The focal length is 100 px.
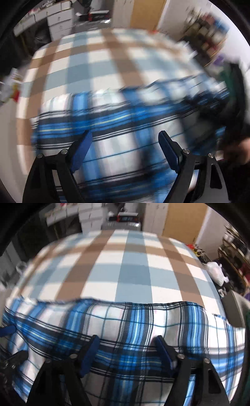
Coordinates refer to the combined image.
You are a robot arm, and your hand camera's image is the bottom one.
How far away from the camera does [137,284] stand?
0.524 ft

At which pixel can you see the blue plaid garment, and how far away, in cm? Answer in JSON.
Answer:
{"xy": [125, 321], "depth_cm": 12.2}

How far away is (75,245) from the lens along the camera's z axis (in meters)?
0.238

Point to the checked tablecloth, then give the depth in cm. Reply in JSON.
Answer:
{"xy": [134, 271], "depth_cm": 17.4}

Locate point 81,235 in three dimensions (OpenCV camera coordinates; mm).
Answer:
(-199, -330, 289)

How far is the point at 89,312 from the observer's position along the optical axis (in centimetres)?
12.4

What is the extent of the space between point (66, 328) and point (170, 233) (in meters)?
1.966

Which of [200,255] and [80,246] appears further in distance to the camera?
[200,255]

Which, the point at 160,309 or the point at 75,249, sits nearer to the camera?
the point at 160,309

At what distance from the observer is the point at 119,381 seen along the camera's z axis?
0.089 meters

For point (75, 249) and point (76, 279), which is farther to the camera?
point (75, 249)

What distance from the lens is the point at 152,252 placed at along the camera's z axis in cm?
21.7

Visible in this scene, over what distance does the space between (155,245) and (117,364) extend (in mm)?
320

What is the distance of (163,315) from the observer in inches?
5.01

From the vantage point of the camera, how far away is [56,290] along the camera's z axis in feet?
0.487

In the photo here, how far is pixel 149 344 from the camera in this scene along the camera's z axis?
0.113 meters

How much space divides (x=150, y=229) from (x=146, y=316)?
126.7cm

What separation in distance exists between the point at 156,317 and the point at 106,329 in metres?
0.067

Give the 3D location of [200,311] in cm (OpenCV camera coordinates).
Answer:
(10.4, 0.1, 11.1)
